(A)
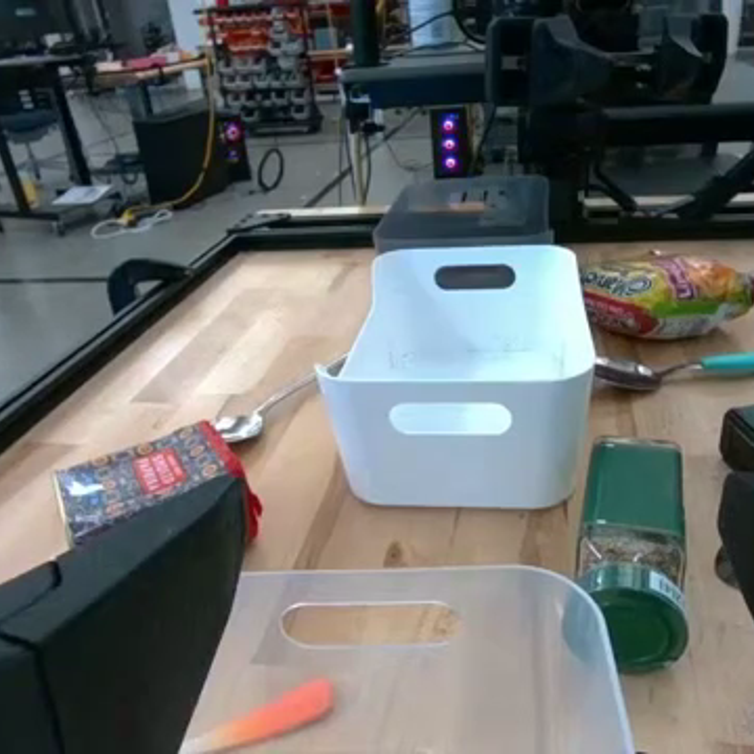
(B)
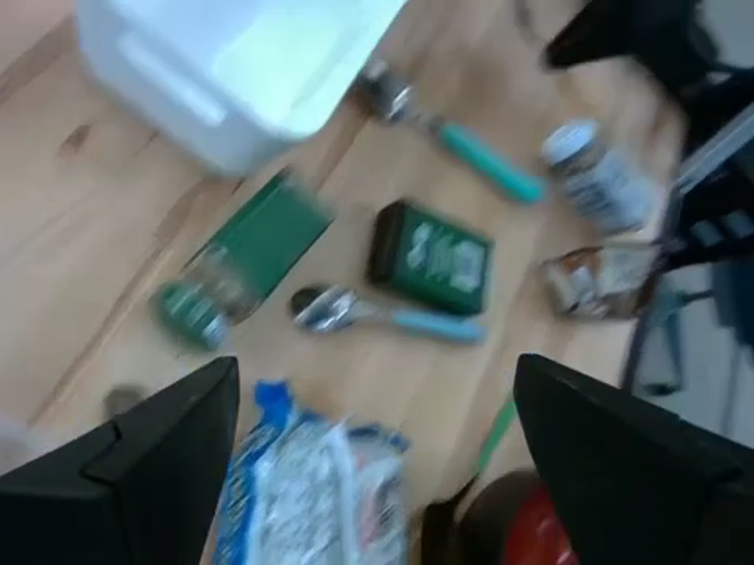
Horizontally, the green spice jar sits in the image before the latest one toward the right.
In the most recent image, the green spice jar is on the left.
